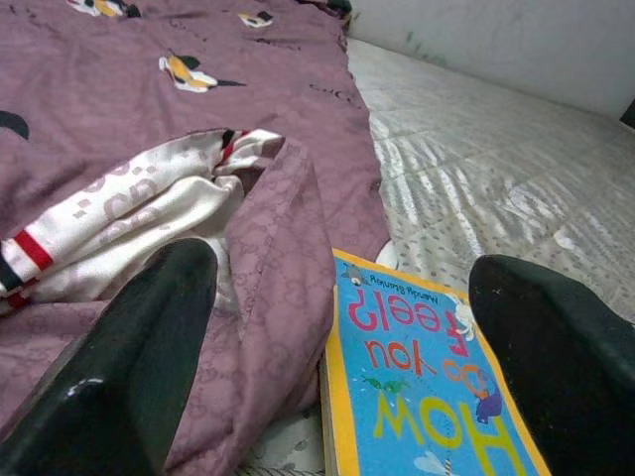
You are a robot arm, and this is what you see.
Operator: in the picture how much farther away point (568, 223) is than point (326, 382)
(in centimeters)
Robot: 36.8 centimeters
Operator: is the camera less than 92 centimeters away from point (438, 180)
True or false?
Robot: True
Operator: Find the depth of point (161, 220). (in centimeters)
Robot: 24.7 centimeters
Operator: Please report the distance between the lens and point (396, 46). (in centimeters)
Robot: 132.0 centimeters
Operator: What's the straight distance from point (326, 382) over to point (161, 220) in centimeters?
Robot: 14.0 centimeters
